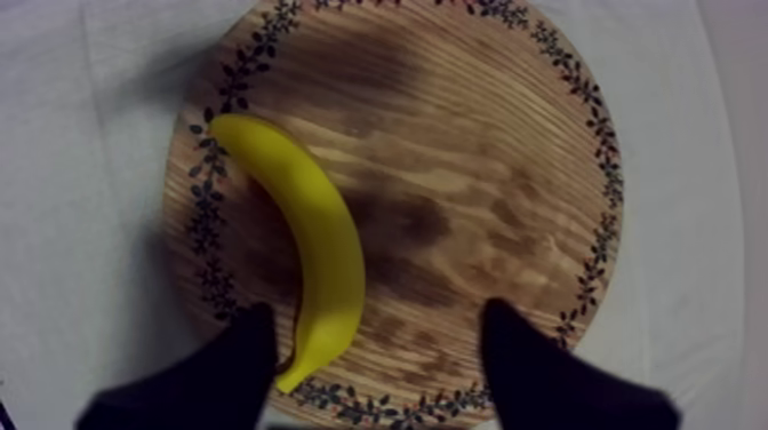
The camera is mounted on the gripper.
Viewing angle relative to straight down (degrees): 17°
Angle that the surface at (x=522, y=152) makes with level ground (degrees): 1°
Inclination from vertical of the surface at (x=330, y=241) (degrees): 82°
